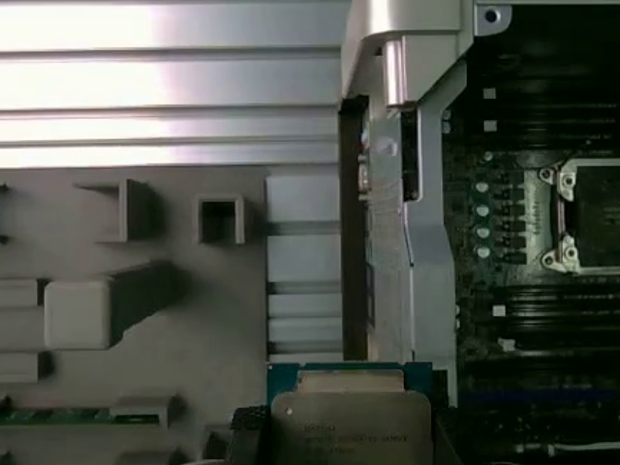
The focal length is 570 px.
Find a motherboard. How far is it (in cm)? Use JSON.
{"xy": [612, 195], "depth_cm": 36.5}
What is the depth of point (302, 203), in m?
0.384
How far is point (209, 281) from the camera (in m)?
0.375
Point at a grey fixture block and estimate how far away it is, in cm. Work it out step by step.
Pixel: (90, 312)
Opposite edges: (101, 276), (114, 344)
Span in pixels = sqrt((114 - 101)**2 + (344 - 276)**2) = 69 px
Real span ~ 2.9 cm
Distance = focal length * real span / span in pixels = 570 * 2.9 / 69 = 24.0 cm
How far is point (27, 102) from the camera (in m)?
0.383
